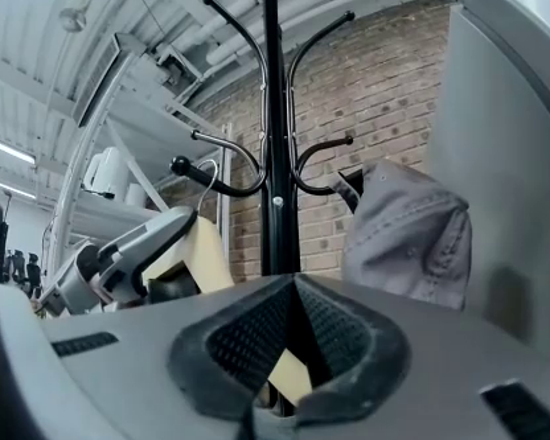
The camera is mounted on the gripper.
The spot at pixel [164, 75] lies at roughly 115.8 cm from the camera.
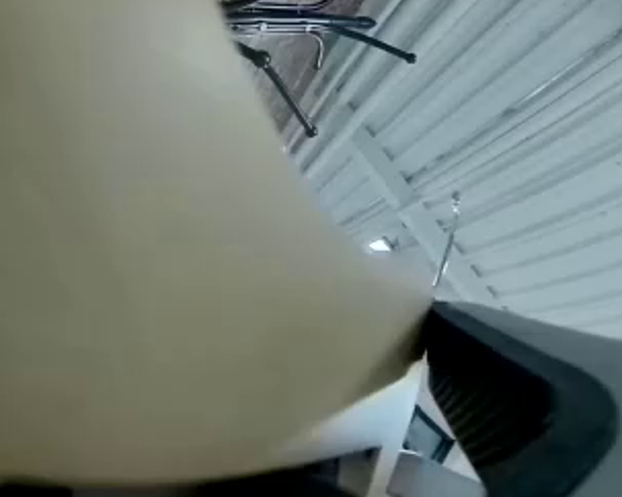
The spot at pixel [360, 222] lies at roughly 308.3 cm from the camera.
